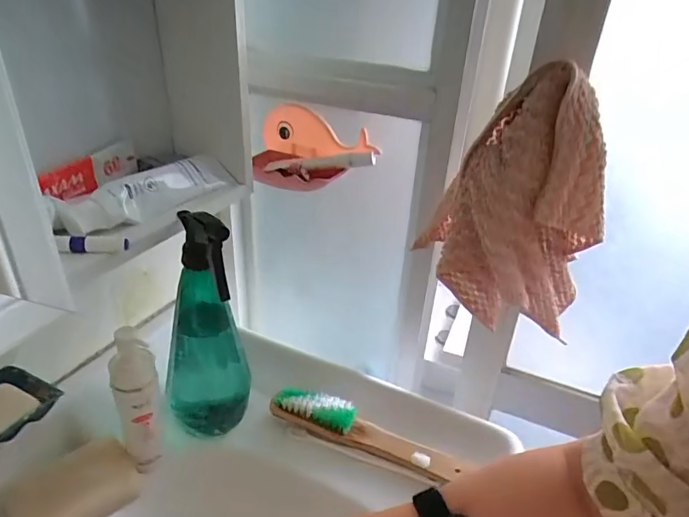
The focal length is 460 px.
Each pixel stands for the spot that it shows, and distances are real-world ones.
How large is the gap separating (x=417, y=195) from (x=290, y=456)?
333 mm

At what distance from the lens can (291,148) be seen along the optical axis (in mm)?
605

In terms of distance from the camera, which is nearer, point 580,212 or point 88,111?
point 580,212

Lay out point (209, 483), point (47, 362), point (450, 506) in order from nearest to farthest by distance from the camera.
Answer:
point (450, 506) < point (209, 483) < point (47, 362)

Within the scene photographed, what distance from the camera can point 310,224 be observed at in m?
0.656

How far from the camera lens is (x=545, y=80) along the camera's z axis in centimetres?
39.2

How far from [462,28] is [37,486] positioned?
22.75 inches

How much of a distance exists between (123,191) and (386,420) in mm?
391

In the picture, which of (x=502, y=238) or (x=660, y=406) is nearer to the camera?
(x=660, y=406)

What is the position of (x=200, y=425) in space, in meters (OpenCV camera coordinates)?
(-0.163, 0.188, 0.524)

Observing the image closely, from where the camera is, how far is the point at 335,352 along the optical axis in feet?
2.728

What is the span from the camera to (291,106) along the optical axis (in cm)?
57.5

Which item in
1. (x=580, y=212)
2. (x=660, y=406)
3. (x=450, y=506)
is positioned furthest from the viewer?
(x=580, y=212)

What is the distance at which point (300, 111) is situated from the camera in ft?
1.896

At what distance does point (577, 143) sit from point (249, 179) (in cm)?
34.6

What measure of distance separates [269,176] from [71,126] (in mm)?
436

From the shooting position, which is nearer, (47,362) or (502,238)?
(502,238)

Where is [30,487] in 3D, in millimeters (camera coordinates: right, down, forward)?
(-298, 217, 441)

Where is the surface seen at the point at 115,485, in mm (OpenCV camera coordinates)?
(-229, 227, 465)

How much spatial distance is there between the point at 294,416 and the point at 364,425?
83 millimetres

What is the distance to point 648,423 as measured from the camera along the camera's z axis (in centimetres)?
26.4

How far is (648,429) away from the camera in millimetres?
263

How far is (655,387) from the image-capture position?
0.299 meters
